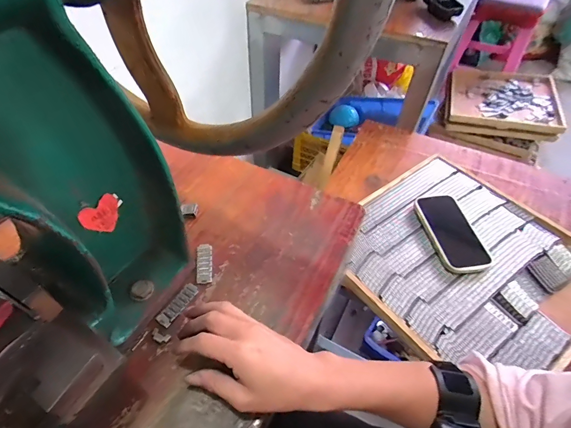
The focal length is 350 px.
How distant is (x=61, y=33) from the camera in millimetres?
191

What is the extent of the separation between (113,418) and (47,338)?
0.11 metres

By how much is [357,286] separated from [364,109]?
92.0cm

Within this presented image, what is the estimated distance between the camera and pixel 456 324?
1.896 ft

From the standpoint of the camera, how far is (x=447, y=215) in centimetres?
69.6

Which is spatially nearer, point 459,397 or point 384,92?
point 459,397

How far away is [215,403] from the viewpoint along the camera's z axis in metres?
0.31

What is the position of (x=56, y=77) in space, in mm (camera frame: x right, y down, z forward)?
(-156, -93, 222)

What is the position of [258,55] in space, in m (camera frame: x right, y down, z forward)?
(-0.083, -0.465, 1.009)

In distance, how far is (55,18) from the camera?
183 millimetres

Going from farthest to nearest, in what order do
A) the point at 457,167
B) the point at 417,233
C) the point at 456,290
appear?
the point at 457,167 → the point at 417,233 → the point at 456,290

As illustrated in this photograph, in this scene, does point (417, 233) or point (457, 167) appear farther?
point (457, 167)

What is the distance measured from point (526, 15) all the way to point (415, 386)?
2050 mm

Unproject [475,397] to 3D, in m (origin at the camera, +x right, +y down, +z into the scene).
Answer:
(0.164, 0.160, 0.318)

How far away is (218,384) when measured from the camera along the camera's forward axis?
0.983 feet

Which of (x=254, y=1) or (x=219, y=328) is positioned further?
(x=254, y=1)

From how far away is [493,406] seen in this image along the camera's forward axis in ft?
1.06

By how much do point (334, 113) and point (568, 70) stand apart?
1598 millimetres

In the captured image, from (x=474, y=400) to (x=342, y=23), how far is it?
0.32 metres

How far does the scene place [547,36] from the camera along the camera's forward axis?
2.11 m

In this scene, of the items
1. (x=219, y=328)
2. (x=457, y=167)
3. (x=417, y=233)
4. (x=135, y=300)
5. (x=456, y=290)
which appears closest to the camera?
(x=219, y=328)

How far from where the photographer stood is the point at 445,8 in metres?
0.84

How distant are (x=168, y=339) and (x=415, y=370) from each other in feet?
0.80
